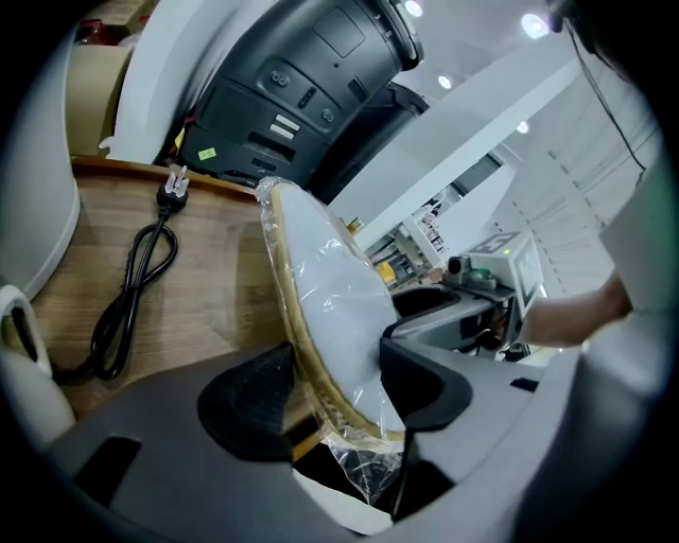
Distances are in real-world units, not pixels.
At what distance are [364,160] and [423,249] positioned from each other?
60.4cm

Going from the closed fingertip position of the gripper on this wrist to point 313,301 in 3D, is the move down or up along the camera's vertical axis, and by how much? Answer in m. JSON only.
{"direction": "up", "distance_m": 0.031}

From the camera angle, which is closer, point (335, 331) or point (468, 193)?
point (335, 331)

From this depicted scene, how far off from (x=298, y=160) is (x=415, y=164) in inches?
19.08

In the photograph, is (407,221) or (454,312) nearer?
(454,312)

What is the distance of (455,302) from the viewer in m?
0.120

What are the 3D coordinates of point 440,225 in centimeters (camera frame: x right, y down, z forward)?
(342.4, -136.2, 466.1)

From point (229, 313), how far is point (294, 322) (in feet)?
0.245

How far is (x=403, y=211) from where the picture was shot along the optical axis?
0.670 m

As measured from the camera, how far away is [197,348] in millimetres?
90

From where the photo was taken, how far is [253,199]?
201 millimetres

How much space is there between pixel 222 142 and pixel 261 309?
2.019 feet

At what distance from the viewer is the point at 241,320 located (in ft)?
0.413

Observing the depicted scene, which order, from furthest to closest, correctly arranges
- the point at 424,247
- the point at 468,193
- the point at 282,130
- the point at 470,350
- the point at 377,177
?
the point at 468,193, the point at 424,247, the point at 377,177, the point at 282,130, the point at 470,350

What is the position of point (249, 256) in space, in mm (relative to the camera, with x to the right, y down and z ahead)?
(-97, -11, 164)

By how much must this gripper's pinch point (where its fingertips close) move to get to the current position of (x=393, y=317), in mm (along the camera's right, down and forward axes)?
(33, -15, 2)

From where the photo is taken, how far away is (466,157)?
0.467 metres

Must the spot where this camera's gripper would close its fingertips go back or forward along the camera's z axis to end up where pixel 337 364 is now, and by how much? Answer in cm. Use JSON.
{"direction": "back", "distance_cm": 2.4}

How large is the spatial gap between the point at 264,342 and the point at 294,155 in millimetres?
707

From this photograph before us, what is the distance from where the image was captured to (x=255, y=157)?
1.637 ft

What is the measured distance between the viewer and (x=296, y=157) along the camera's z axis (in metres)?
0.592

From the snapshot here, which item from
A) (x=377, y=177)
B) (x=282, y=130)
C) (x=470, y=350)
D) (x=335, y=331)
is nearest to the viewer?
(x=335, y=331)

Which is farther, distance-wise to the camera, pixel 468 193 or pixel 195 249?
pixel 468 193

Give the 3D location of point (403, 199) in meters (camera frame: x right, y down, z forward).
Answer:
(0.266, -0.268, 0.588)

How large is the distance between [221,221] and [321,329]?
16.5 cm

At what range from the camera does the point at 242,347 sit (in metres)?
0.115

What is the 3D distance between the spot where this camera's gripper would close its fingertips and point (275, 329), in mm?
77
